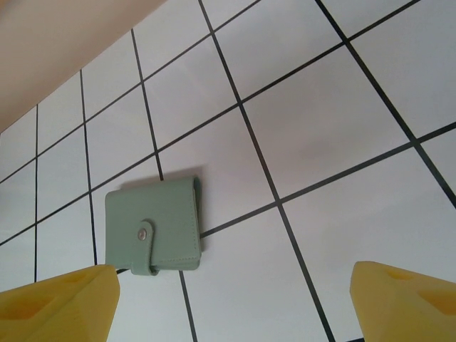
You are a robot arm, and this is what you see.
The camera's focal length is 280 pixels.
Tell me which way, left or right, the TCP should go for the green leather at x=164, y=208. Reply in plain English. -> Hmm, left.
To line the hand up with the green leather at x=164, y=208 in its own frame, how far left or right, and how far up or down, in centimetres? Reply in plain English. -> It's 6cm to the left and 7cm down in the gripper's frame.
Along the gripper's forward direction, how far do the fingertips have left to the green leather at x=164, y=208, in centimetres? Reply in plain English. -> Estimated 14cm.
